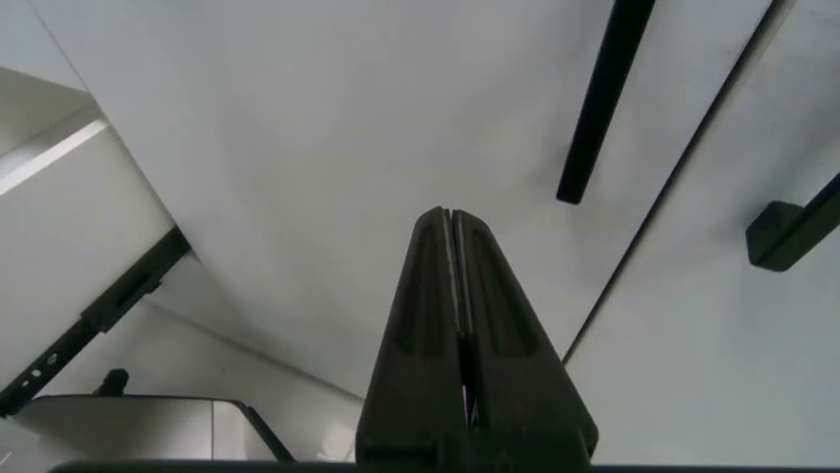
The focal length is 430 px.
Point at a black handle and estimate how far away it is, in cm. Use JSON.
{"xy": [789, 227], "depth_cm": 14.7}
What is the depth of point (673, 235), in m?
0.186
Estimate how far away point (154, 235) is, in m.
0.428
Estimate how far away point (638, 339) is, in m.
0.250
